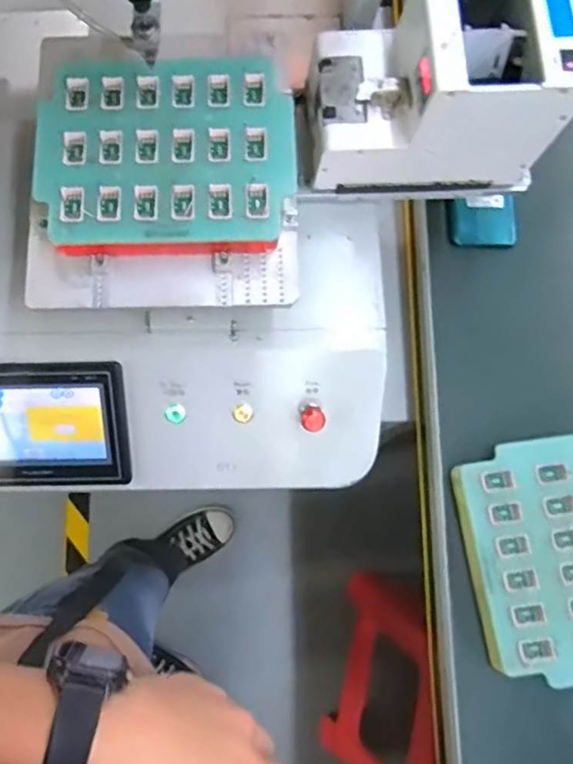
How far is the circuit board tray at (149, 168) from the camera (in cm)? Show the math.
Edges: (34, 159), (297, 159)
True size ≈ 23.7 cm
Apparent size = 297 - 34 = 263 px
Focal length ≈ 600 px
Depth = focal length · true size / apparent size = 600 · 23.7 / 263 = 54.1 cm
